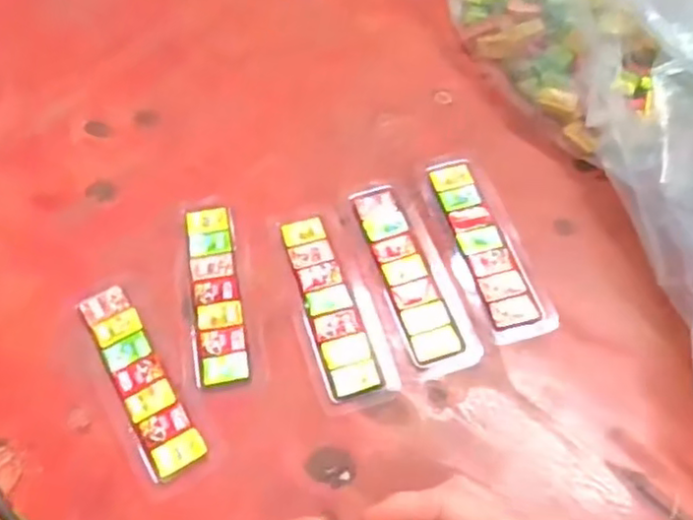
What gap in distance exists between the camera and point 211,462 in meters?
0.36

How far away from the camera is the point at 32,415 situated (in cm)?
37.2

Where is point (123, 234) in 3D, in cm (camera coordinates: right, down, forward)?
(-14.6, -1.6, 43.3)

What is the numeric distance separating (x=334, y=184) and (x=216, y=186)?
3.19 inches

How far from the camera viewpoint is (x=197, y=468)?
1.167 feet

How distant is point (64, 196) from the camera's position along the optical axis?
1.485 ft

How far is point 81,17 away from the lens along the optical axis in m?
0.55

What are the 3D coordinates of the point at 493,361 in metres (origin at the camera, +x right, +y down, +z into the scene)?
(0.085, 0.059, 0.384)

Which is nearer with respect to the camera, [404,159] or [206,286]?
[206,286]

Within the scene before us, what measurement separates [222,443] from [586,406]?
0.20 meters

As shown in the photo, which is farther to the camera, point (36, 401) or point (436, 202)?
point (436, 202)

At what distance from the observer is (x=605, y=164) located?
417 millimetres

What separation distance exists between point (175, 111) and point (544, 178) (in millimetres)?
272

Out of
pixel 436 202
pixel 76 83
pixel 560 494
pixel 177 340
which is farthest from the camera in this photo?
pixel 76 83

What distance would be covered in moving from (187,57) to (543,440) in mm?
384

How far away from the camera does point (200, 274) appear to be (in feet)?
1.34

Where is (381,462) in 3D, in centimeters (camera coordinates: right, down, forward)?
(1.9, 10.9, 35.7)

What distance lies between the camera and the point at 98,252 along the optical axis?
0.43 m

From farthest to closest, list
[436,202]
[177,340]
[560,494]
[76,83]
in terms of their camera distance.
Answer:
[76,83] > [436,202] > [177,340] > [560,494]

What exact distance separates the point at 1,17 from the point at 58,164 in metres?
0.18

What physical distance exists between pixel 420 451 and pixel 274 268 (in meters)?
0.14

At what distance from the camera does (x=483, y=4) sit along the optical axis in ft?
1.68

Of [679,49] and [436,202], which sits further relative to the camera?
[436,202]
